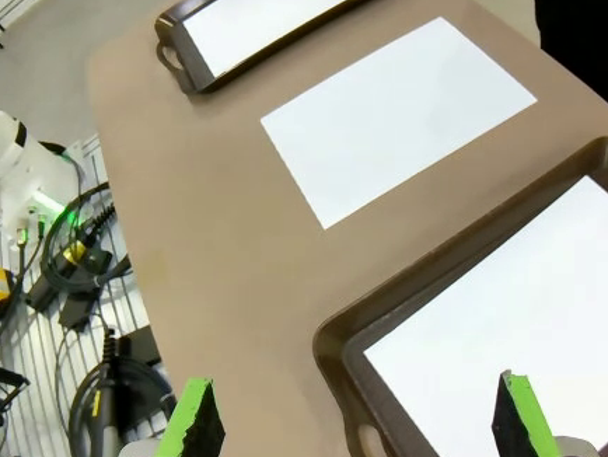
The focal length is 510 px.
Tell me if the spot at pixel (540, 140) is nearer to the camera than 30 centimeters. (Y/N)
N.

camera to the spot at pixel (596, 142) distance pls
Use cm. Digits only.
46

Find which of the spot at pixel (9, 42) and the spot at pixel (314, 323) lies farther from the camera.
spot at pixel (9, 42)

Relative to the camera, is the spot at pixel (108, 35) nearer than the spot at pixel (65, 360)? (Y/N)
N.

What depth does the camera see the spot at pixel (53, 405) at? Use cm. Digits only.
76

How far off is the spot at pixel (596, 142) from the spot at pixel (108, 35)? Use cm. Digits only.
279

